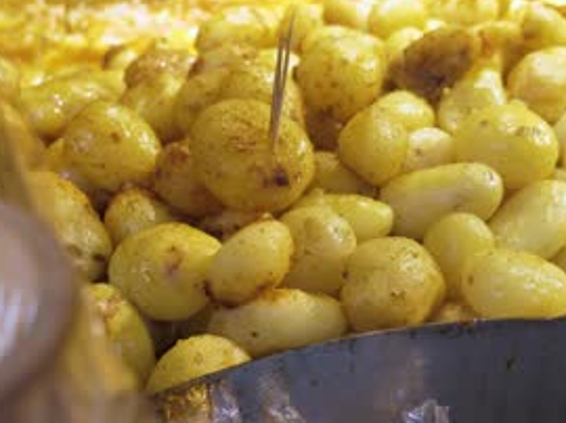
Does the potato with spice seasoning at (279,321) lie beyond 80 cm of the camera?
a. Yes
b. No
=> b. No
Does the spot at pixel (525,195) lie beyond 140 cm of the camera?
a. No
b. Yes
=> a. No
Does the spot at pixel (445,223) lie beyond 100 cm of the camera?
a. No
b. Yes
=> a. No
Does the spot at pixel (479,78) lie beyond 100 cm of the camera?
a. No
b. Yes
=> a. No
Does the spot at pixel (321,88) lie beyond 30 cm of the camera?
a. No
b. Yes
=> b. Yes
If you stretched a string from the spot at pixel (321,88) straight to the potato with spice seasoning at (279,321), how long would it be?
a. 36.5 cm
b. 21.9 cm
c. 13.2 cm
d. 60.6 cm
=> c. 13.2 cm
